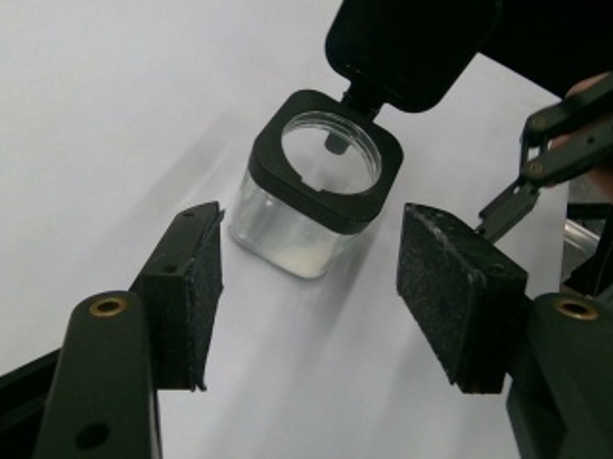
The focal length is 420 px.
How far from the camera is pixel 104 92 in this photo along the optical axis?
28.9 cm

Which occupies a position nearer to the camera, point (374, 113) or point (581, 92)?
point (581, 92)

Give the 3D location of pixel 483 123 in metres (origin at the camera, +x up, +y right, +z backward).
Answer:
(0.101, 0.167, -0.410)

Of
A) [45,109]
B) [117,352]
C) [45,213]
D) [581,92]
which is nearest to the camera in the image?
[117,352]

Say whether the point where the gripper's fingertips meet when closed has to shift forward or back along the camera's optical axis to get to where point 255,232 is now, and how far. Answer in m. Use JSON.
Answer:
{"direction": "forward", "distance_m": 0.130}

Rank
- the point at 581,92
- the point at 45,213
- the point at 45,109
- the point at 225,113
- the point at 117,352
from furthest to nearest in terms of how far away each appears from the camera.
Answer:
the point at 225,113 > the point at 45,109 > the point at 45,213 > the point at 581,92 > the point at 117,352

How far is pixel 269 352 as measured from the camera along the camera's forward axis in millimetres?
240

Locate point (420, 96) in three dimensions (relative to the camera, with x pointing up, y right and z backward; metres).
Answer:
(0.073, 0.062, -0.234)

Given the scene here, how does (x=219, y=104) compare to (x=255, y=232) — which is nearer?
(x=255, y=232)

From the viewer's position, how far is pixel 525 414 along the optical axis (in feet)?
0.228

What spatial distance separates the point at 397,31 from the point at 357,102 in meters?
0.044

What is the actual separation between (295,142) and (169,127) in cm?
9.7

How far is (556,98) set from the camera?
468mm

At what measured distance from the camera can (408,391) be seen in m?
0.259

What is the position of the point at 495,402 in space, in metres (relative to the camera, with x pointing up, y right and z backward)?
(-0.111, 0.119, -0.275)

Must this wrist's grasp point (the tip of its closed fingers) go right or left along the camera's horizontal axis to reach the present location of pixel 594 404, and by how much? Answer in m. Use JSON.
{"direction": "right", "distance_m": 0.035}

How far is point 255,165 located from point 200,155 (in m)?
0.101

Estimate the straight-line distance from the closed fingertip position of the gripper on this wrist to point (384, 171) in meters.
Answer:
0.128

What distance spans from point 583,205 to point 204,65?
1.296 meters

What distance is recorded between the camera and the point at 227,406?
21.9 cm

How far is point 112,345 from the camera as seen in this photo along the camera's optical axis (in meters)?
0.060

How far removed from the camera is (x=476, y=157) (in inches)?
15.13

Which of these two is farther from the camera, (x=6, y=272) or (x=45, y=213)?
(x=45, y=213)

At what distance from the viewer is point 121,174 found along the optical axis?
262 mm

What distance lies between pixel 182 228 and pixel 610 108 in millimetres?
207

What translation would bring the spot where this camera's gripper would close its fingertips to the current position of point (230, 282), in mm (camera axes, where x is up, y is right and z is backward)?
(-26, -47, -140)

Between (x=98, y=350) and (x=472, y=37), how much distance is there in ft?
0.708
